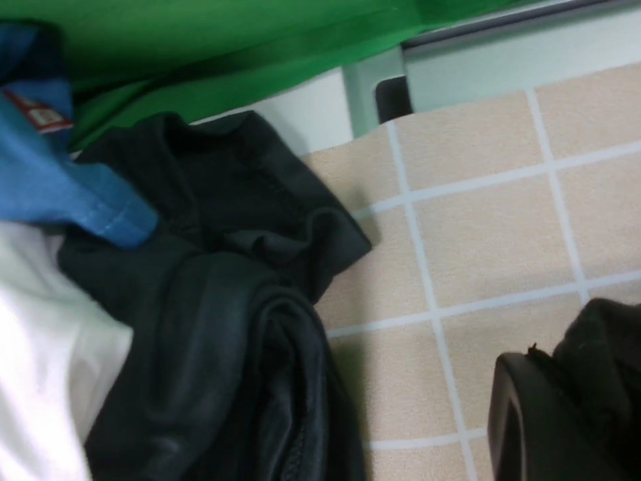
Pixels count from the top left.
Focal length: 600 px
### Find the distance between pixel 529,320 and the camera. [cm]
Approximately 19.0 cm.

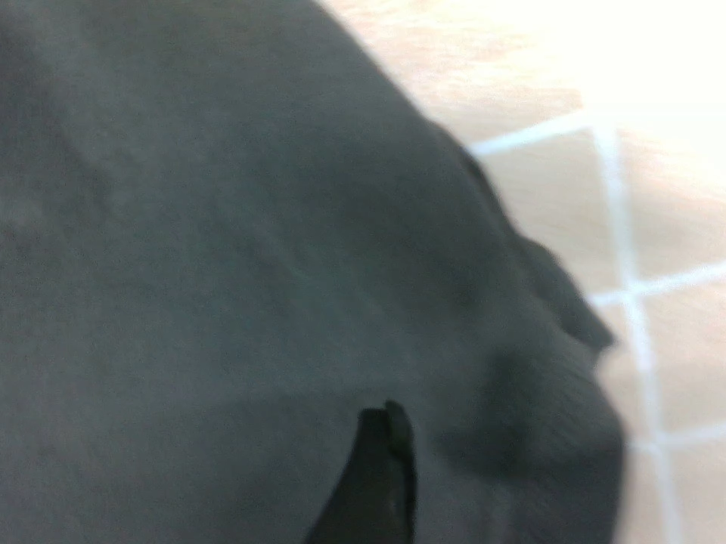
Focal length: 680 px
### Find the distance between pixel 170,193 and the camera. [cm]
Approximately 13.1 cm.

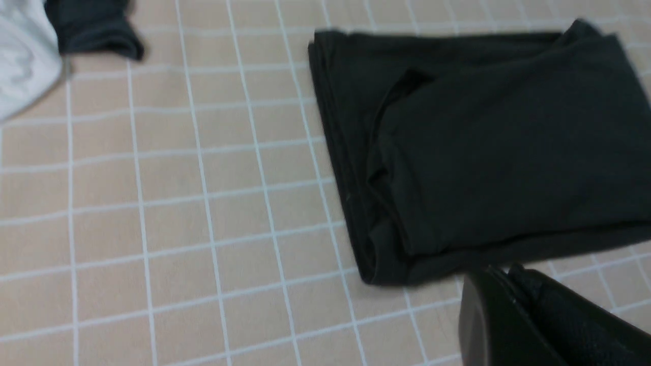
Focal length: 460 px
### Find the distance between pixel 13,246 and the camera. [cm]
Approximately 32.1 cm.

